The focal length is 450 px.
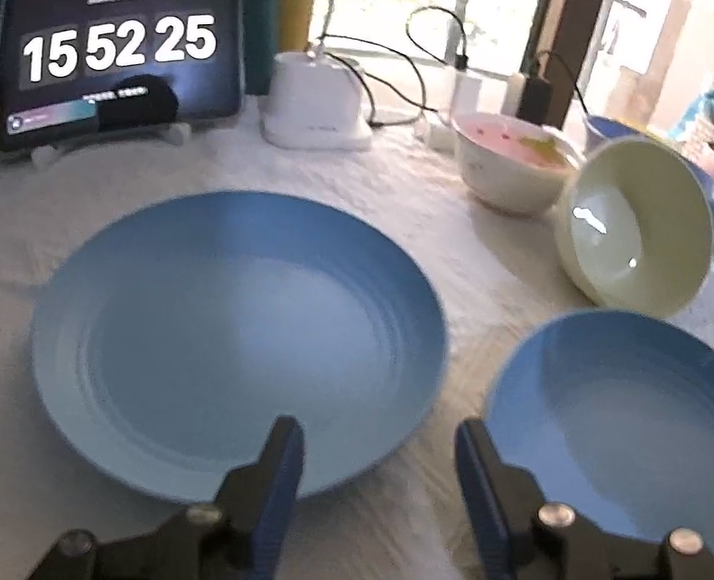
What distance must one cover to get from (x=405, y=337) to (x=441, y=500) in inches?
3.18

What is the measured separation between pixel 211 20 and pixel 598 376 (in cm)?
42.8

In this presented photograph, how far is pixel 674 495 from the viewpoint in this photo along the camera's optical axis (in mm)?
160

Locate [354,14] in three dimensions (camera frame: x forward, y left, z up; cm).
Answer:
(168.5, 2.3, 120.0)

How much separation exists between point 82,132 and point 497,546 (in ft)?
1.37

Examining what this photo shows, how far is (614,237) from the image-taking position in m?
0.29

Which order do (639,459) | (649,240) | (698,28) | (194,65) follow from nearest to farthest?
(639,459)
(649,240)
(194,65)
(698,28)

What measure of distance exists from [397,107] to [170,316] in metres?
0.39

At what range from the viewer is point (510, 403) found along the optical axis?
0.17 meters

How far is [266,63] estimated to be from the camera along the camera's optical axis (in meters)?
0.42

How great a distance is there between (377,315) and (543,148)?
26.1 centimetres

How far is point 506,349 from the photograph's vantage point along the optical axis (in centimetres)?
23.1

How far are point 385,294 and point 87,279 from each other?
15.7 centimetres

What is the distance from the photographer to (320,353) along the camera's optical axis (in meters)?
0.21

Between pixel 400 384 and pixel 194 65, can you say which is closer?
pixel 400 384

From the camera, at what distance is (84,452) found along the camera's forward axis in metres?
0.12

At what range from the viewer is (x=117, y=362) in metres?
0.18

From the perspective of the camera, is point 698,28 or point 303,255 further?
point 698,28

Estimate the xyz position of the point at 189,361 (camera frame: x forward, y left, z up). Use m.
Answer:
(0.191, 0.076, -0.031)

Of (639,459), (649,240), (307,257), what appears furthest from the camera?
(649,240)

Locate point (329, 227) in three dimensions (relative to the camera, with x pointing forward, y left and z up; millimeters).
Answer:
(260, 16, 36)

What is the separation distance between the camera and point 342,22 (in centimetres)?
170.4
